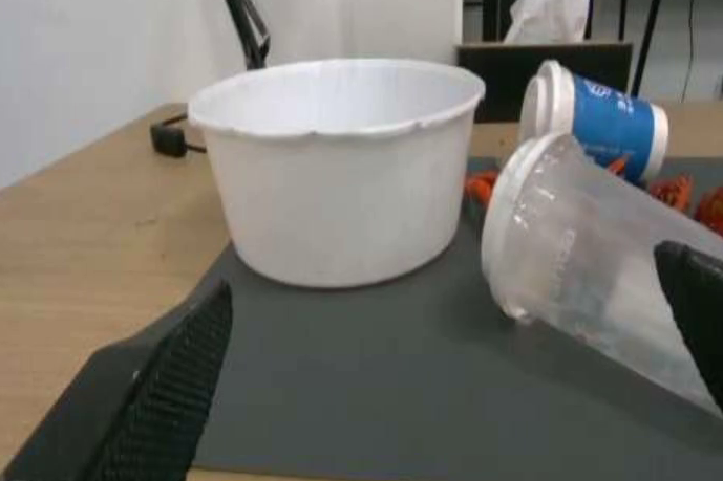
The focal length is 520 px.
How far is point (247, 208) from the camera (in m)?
0.344
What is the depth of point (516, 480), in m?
0.222
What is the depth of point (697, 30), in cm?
254.9
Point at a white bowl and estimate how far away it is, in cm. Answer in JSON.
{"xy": [340, 156], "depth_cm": 31.0}
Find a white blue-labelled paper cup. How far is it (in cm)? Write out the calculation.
Position in the image: (616, 125)
Edges: (524, 96), (665, 147)
Apparent size = √((665 - 524)² + (147 - 96)²) = 150 px
Actual size ≈ 13.2 cm
Depth = focal length × actual size / apparent size = 520 × 13.2 / 150 = 45.8 cm
